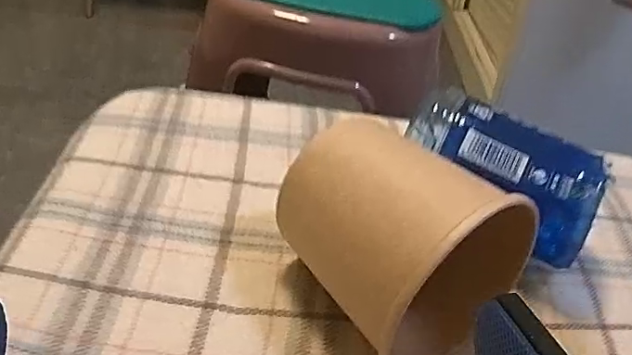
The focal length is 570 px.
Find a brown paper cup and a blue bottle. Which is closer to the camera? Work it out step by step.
Brown paper cup: pixel (411, 242), depth ~ 18.9 cm
Blue bottle: pixel (520, 158), depth ~ 25.9 cm
Depths: 18.9 < 25.9
Answer: brown paper cup
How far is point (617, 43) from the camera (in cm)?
108.1
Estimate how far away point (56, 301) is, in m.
0.240
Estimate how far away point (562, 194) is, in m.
0.244
